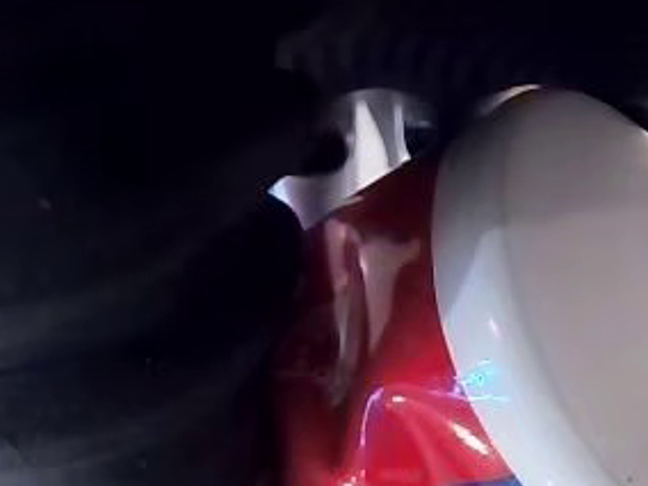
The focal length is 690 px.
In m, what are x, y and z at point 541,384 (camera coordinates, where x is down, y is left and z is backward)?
(0.012, -0.019, -0.059)

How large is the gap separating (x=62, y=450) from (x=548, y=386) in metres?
0.05

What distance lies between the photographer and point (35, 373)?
66 millimetres

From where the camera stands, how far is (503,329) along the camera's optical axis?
61mm

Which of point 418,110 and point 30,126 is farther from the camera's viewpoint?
point 418,110

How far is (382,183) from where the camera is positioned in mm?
79

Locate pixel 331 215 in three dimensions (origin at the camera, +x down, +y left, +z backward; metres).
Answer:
(-0.003, -0.001, -0.083)

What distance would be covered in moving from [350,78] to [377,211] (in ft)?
0.04

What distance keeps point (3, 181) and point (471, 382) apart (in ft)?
0.13

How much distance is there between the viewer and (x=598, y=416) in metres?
0.06

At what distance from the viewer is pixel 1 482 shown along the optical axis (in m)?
0.07

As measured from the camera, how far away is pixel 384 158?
96 mm

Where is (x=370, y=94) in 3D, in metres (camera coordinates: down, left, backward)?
(-0.016, -0.005, -0.079)

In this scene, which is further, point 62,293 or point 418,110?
point 418,110

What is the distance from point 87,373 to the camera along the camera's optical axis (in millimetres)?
67

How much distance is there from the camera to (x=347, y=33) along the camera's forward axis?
6.7cm

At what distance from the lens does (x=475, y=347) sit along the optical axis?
2.50 inches

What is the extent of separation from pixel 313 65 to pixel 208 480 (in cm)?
4.6
